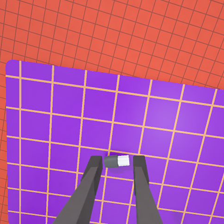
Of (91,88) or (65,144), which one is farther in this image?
(65,144)

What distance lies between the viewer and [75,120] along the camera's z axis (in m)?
0.250

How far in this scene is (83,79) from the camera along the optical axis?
0.235 metres

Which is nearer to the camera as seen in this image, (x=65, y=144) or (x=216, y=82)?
(x=216, y=82)

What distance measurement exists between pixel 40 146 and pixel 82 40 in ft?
0.505

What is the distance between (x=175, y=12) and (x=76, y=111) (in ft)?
0.560

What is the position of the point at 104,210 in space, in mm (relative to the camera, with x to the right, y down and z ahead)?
(-11, 149, 280)

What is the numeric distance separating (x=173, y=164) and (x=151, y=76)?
12.5 cm

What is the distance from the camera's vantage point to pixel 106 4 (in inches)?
8.45

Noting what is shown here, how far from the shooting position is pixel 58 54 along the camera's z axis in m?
0.234

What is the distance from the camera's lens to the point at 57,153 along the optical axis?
0.866ft

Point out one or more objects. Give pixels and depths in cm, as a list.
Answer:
- plug (116, 161): 24.4 cm

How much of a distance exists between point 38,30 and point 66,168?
0.185 metres

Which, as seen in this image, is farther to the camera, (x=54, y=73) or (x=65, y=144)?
(x=65, y=144)

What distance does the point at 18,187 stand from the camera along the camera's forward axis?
284 millimetres

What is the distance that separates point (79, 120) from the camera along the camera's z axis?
0.817ft

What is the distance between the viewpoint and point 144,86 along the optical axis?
23.0 centimetres

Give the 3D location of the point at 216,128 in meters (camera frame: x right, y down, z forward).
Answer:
(0.138, 0.023, 0.234)
